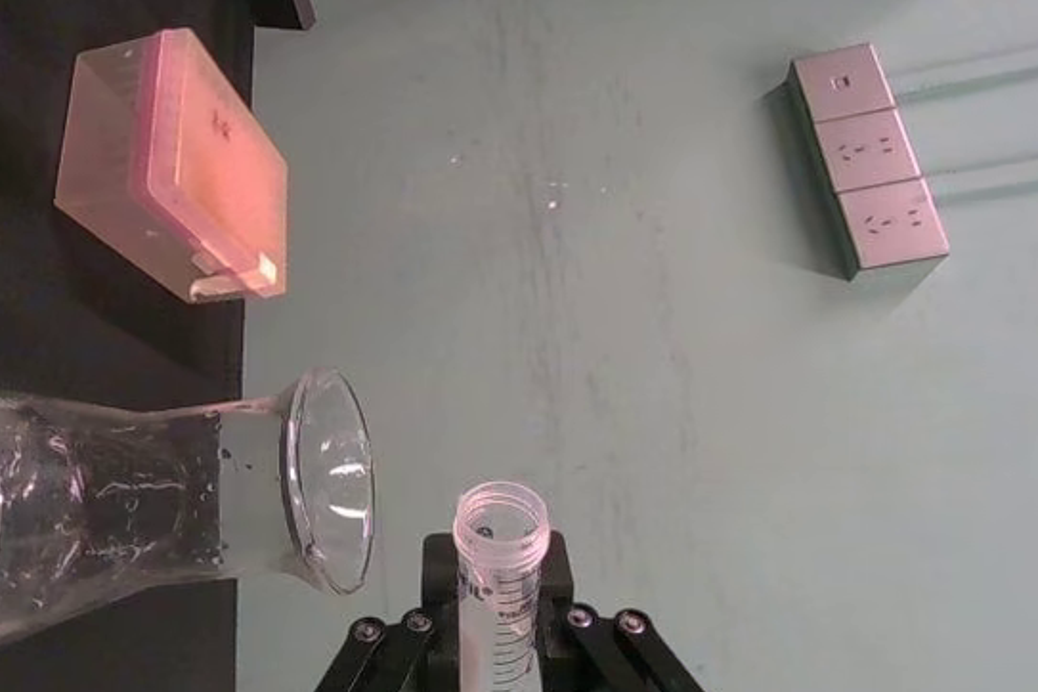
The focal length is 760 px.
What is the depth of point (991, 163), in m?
0.77
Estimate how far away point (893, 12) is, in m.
0.85
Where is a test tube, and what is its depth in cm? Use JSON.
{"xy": [503, 530], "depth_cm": 14.6}
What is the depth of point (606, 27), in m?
0.91
